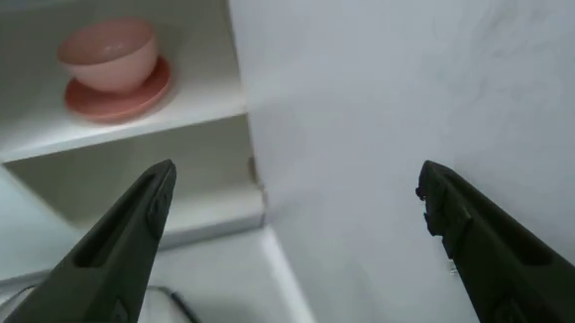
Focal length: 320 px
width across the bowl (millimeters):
137
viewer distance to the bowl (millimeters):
511
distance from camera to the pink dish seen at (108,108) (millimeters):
454
